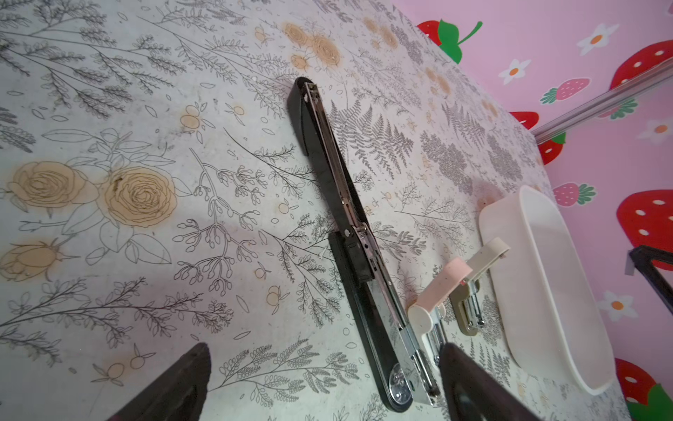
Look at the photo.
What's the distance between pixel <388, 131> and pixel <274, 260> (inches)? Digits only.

9.1

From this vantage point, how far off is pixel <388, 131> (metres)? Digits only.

0.318

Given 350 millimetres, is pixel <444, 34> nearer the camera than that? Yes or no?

no

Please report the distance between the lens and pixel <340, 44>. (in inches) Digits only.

12.6

